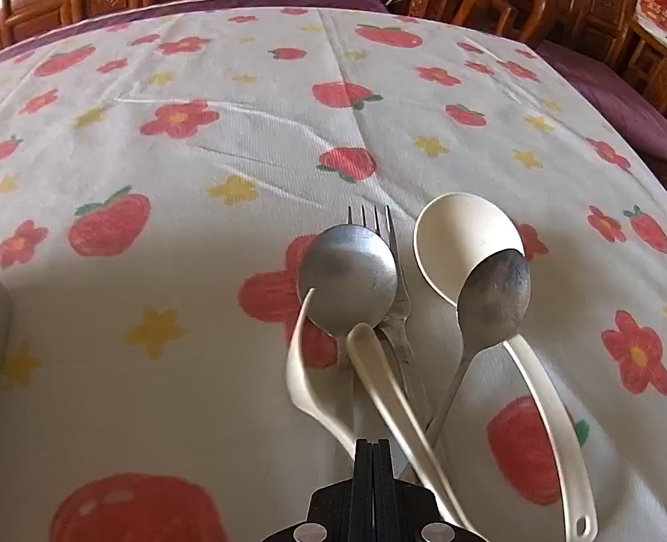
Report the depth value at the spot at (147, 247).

0.192 meters

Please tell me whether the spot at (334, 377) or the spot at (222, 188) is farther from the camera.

The spot at (222, 188)

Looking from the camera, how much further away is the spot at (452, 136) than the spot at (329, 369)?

0.127 meters

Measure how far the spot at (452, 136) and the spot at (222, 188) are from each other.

0.170 meters

